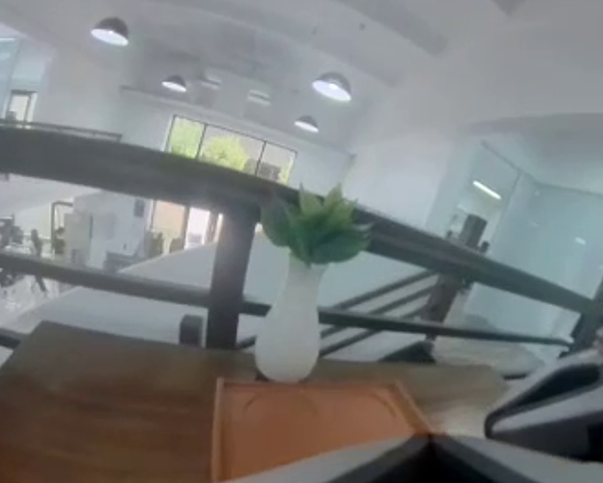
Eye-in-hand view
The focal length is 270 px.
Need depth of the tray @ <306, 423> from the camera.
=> Around 0.279 metres.
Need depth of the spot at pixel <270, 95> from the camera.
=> Around 6.342 metres.
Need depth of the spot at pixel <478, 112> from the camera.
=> Around 2.361 metres.
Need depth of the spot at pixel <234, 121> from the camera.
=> Around 6.579 metres.
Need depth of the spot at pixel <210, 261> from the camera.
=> Around 1.999 metres.
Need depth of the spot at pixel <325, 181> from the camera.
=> Around 7.030 metres.
